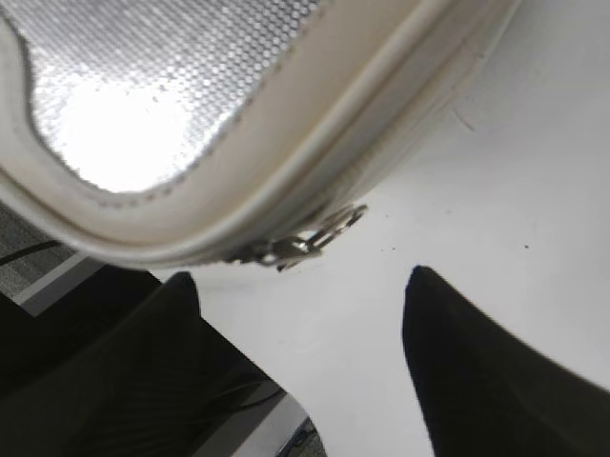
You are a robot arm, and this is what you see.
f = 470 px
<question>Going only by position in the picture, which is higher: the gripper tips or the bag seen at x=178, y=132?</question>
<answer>The bag seen at x=178, y=132.</answer>
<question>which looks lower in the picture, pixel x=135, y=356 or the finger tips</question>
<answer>Pixel x=135, y=356.</answer>
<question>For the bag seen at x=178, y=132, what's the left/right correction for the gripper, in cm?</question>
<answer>2 cm to the left.</answer>
